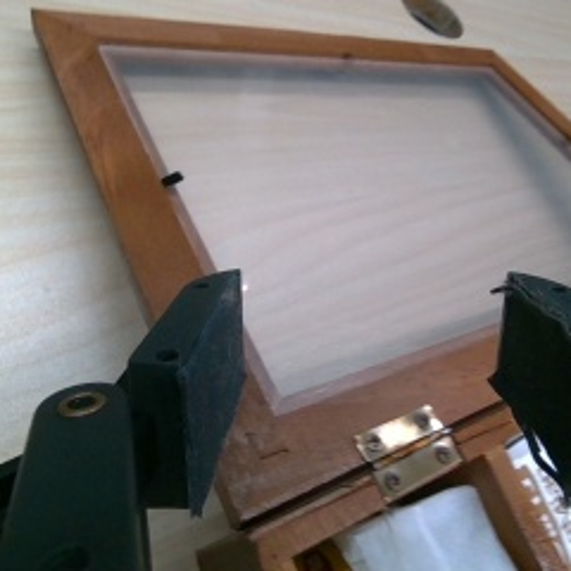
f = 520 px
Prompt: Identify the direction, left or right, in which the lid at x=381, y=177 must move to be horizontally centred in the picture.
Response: Left.

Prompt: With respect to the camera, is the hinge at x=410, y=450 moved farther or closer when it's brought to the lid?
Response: Farther.

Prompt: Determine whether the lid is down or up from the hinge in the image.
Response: Up.

